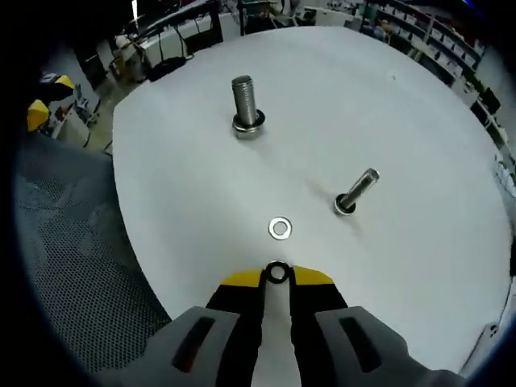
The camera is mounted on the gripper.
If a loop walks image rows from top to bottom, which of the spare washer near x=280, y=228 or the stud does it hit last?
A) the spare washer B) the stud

A

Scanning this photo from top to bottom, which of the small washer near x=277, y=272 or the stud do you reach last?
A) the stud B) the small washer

B

